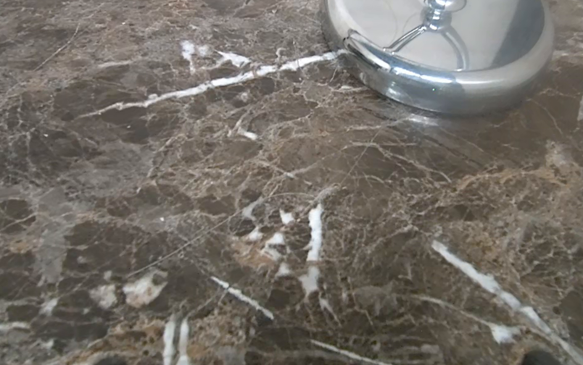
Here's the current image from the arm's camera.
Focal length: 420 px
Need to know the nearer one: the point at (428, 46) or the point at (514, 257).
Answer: Checking the point at (428, 46) against the point at (514, 257), the one with less depth is the point at (514, 257).
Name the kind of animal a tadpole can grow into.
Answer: A tadpole can grow into a frog.
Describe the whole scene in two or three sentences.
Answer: A dark brown, marble-patterned surface with white and tan veins fills most of the view. A shiny, round metal base stands near the top right, and its upper part is cut off by the edge of the photo.
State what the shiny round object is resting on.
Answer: The shiny round metal object is resting on the brown marbled surface.
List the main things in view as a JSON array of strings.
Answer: ["brown marbled surface", "shiny round metal base"]
